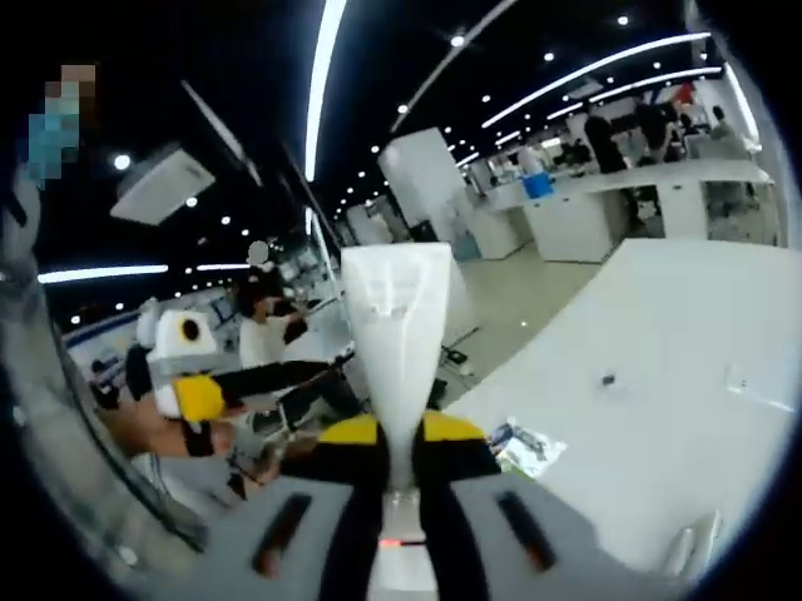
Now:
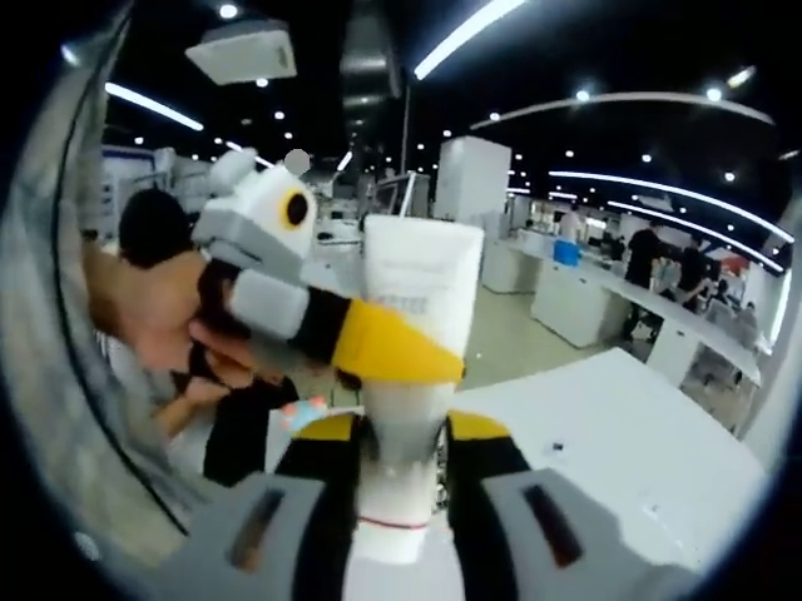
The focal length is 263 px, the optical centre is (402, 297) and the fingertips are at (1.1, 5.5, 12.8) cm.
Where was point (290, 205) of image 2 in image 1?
[185, 331]
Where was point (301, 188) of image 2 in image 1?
[188, 315]
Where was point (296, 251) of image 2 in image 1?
[203, 355]
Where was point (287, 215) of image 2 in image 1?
[188, 338]
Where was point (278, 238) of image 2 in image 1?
[192, 353]
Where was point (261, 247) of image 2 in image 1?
[187, 365]
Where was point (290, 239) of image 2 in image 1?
[198, 349]
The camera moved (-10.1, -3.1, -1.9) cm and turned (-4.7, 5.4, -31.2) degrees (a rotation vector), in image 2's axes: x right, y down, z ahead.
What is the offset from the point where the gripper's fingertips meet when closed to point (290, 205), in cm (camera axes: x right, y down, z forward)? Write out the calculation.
Same point in image 1: (185, 331)
Lens distortion: too large to triangulate
Depth ~ 14.7 cm
Right of the camera ~ -7.1 cm
Down from the camera ~ -5.8 cm
Offset = (right, down, depth) - fingertips = (-7.1, -5.8, 14.7) - (1.1, 5.5, 12.8) = (-8.2, -11.3, 1.9) cm
Is that point where the fingertips would close? no
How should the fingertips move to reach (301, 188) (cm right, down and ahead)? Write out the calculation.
Same point in image 1: (188, 315)
Lens distortion: too large to triangulate
Depth ~ 15.4 cm
Right of the camera ~ -6.7 cm
Down from the camera ~ -7.2 cm
Offset = (right, down, depth) - fingertips = (-6.7, -7.2, 15.4) - (1.1, 5.5, 12.8) = (-7.8, -12.7, 2.6) cm
Is that point where the fingertips would close? no
